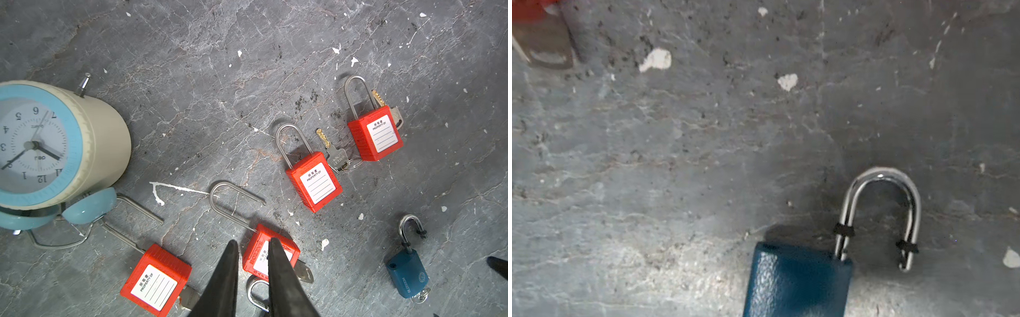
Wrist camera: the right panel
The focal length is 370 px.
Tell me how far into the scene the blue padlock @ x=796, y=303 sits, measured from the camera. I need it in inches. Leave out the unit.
5.4
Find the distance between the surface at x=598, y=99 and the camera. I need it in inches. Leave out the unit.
6.2
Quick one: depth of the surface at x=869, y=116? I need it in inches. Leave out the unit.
5.6
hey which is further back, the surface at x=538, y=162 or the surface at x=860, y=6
surface at x=538, y=162
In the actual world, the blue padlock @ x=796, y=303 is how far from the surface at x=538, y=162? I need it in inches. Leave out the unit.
4.4
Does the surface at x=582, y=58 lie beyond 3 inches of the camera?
yes
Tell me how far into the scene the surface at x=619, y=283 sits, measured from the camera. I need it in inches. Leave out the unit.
6.4
